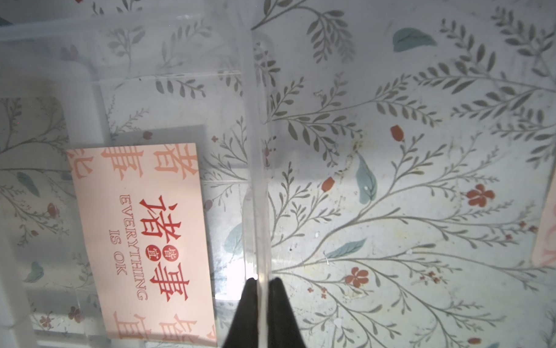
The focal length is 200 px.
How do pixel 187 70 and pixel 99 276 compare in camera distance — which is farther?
pixel 99 276

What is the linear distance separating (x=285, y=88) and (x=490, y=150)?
5.05 inches

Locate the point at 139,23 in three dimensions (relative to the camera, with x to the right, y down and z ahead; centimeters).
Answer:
(-8.7, -8.8, 12.3)

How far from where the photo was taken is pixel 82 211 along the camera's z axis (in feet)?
0.485

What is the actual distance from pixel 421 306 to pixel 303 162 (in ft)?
0.426

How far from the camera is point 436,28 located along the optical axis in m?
0.118

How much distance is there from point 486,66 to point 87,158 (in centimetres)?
25.8

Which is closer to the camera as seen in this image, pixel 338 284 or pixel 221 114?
pixel 221 114

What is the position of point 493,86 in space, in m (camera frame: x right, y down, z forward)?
(0.122, -0.046, 0.123)

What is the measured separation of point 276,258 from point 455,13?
17.4 cm

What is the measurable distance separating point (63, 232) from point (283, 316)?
193 mm

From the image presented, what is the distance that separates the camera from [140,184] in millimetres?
141

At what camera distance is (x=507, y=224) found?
5.47 inches

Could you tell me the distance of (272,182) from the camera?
140 millimetres

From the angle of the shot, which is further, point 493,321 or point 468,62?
point 493,321

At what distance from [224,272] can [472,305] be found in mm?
177

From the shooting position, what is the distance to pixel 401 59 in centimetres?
12.2

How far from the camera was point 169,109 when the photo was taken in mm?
133

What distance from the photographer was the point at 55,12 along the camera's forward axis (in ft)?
0.403

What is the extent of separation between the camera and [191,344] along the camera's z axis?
0.561 ft

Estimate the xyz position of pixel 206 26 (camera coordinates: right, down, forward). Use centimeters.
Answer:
(-4.4, -8.4, 12.2)
